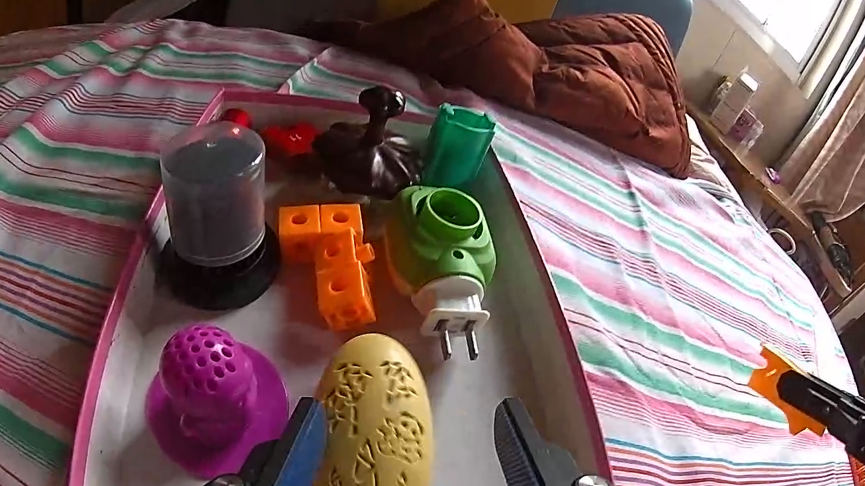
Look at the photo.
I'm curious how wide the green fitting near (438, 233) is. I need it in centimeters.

4.9

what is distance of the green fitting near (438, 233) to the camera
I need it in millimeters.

176

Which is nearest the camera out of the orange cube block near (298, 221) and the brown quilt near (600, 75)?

orange cube block

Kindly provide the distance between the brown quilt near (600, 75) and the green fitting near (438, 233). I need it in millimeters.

398

